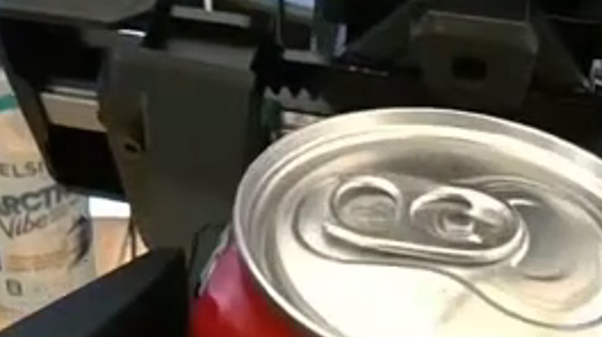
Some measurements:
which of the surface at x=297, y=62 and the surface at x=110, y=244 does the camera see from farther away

Of the surface at x=297, y=62 and the surface at x=110, y=244, the one with the larger depth is the surface at x=110, y=244.

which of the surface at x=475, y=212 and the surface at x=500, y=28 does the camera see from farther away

Of the surface at x=475, y=212 and the surface at x=500, y=28, the one with the larger depth is the surface at x=500, y=28.

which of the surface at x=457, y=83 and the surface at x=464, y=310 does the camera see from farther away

Of the surface at x=457, y=83 and the surface at x=464, y=310, the one with the larger depth is the surface at x=457, y=83.

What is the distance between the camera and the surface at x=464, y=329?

The surface at x=464, y=329 lies at roughly 7.5 cm from the camera.

